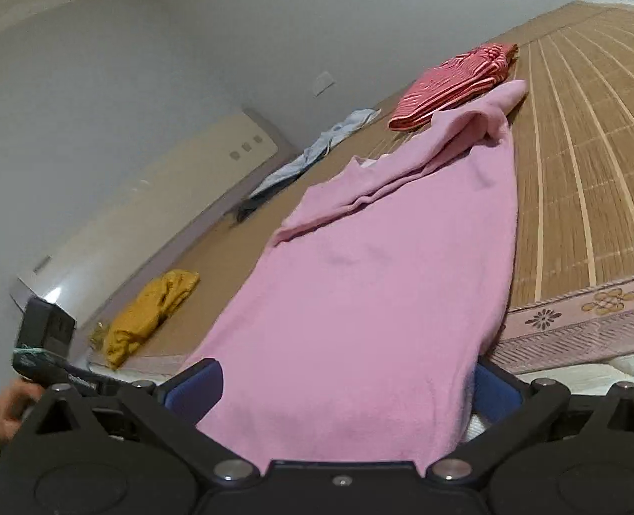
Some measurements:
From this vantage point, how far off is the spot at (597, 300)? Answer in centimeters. 12.5cm from the camera.
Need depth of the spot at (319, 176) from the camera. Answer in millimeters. It's roughly 847mm from the lens.
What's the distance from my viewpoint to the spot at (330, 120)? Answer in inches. Roughly 87.1in from the viewpoint.
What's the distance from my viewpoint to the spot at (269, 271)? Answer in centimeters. I'd estimate 44.4cm.
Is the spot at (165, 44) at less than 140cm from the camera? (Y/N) N.
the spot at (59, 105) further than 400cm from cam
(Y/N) N.
